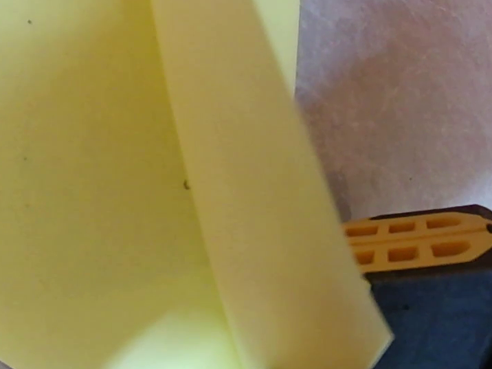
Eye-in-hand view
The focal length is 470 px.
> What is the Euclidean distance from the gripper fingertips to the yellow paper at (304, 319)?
1.8 centimeters
